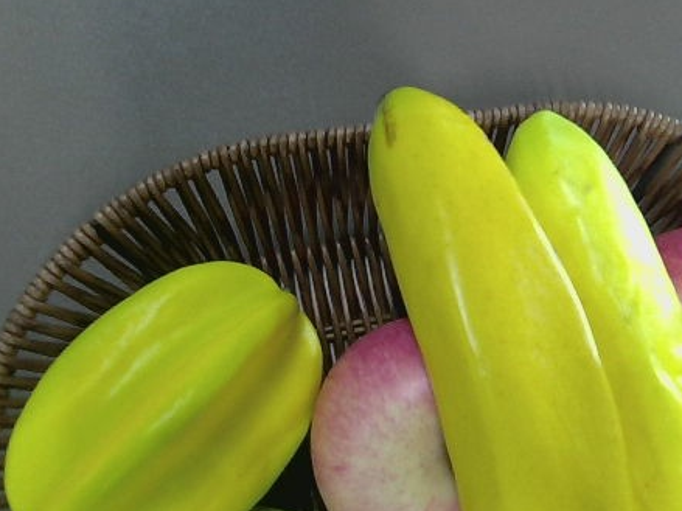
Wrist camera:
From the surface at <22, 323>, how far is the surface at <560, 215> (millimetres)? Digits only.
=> 167
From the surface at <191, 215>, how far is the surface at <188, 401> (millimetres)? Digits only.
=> 74
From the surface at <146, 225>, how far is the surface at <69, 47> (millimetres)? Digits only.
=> 90
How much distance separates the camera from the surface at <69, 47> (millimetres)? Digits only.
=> 281
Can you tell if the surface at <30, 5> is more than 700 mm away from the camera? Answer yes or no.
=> No.
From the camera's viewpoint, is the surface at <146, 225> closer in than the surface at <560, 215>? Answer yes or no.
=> No.
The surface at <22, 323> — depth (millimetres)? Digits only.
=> 229
